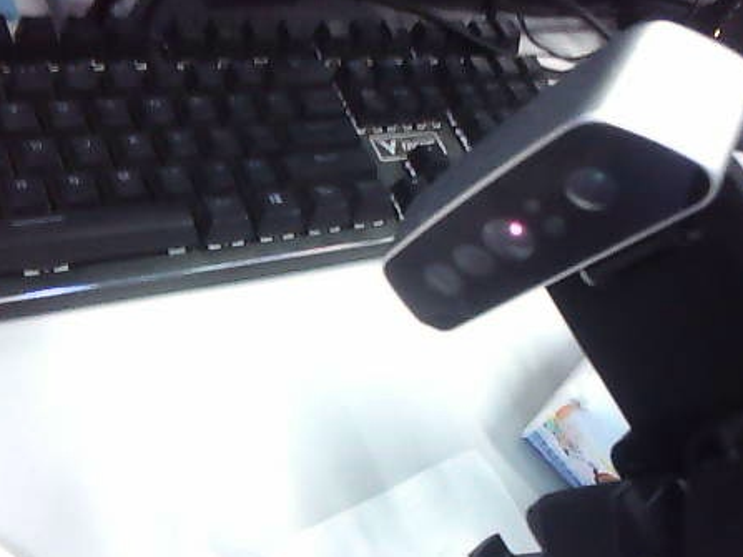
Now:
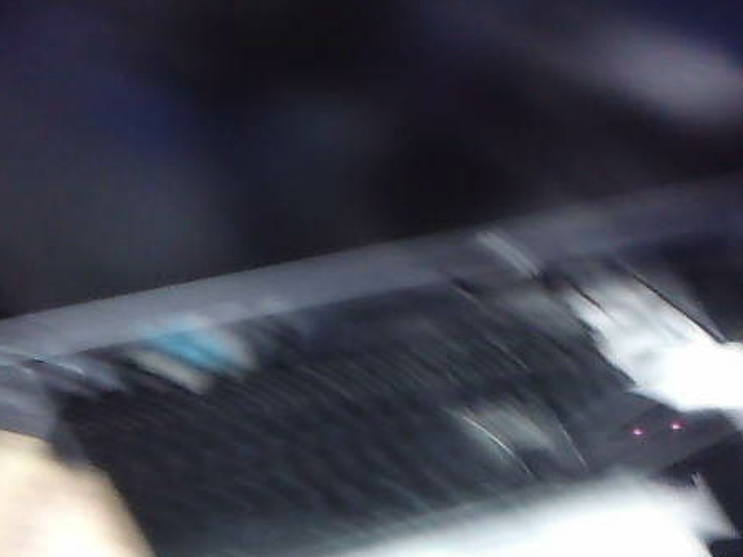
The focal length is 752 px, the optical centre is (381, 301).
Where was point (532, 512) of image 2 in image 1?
hidden
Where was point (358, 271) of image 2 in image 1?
out of view
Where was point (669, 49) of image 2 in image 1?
out of view
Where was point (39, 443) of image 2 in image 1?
out of view
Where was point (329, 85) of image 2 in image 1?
out of view
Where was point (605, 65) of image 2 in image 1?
out of view
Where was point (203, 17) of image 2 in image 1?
out of view
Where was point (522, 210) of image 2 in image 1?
out of view
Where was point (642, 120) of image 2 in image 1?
out of view
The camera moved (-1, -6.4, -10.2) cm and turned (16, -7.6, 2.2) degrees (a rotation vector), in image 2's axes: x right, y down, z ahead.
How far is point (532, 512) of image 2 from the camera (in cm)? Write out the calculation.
Same point in image 1: hidden, so can't triangulate
Estimated depth: about 48.5 cm
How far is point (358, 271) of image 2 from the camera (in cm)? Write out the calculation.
Same point in image 1: out of view, so can't triangulate
Estimated depth: about 40.1 cm
